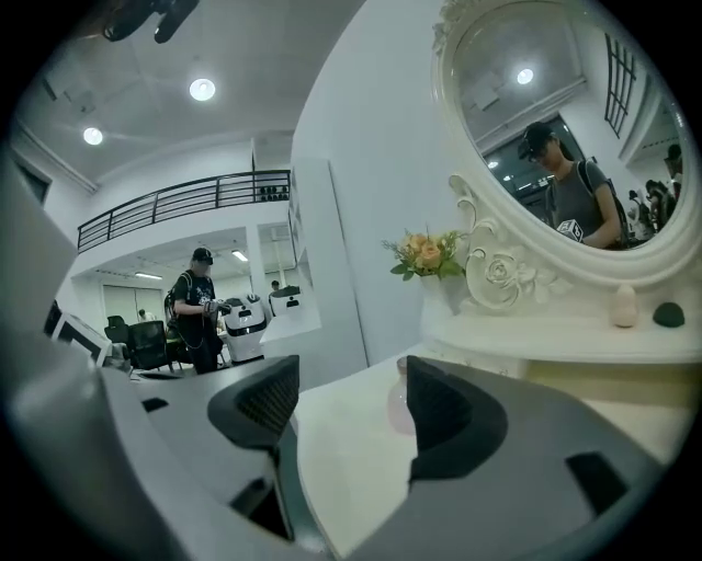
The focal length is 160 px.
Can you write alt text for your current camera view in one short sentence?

A robot gripper reaches over a white vanity table with an ornate mirror in a bright room with a balcony.

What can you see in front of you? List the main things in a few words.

Ornate mirror, flowers, white table, people, chairs, railing, ceiling lights.

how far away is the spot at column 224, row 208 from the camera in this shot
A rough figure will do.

about 2617 millimetres

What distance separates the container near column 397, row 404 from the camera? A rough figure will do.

about 195 millimetres

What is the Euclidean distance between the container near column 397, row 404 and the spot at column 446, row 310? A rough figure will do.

about 259 millimetres

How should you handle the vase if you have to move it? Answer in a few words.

Grip it gently and keep it upright.

